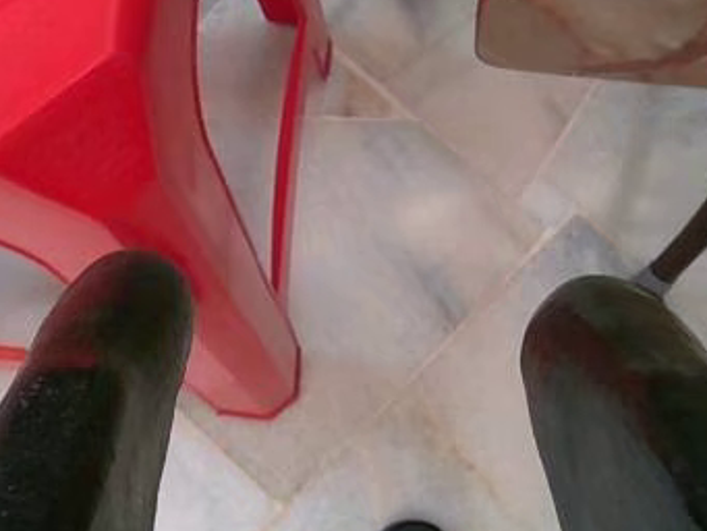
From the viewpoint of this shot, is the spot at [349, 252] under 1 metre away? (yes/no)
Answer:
yes
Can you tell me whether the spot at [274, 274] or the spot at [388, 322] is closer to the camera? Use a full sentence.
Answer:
From the camera's viewpoint, the closer of the spot at [274, 274] and the spot at [388, 322] is the spot at [274, 274].
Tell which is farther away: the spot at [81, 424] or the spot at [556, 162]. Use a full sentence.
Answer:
Comparing the spot at [556, 162] and the spot at [81, 424], the more distant object is the spot at [556, 162].
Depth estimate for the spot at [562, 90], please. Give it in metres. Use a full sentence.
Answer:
The spot at [562, 90] lies at roughly 0.735 metres from the camera.
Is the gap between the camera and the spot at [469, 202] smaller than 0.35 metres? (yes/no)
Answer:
no
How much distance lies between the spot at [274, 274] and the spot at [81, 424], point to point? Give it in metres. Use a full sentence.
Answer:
The Euclidean distance from the spot at [274, 274] to the spot at [81, 424] measures 0.521 metres.
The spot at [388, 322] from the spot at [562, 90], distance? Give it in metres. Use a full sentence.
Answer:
The estimated distance from the spot at [562, 90] to the spot at [388, 322] is 0.255 metres.
